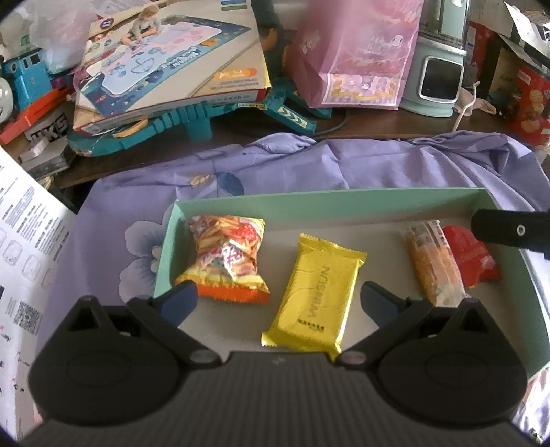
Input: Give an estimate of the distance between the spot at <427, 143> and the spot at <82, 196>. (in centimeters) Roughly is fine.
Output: 65
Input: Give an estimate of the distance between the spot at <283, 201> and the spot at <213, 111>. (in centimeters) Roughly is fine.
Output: 21
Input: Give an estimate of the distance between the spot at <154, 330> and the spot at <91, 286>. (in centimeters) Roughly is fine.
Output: 25
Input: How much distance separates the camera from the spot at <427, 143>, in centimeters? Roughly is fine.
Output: 39
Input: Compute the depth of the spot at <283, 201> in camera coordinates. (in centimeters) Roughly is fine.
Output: 25
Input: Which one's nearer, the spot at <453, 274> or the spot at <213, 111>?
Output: spot at <453, 274>
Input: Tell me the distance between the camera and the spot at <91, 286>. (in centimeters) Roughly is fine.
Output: 24
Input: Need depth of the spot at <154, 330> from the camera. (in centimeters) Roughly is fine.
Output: 7
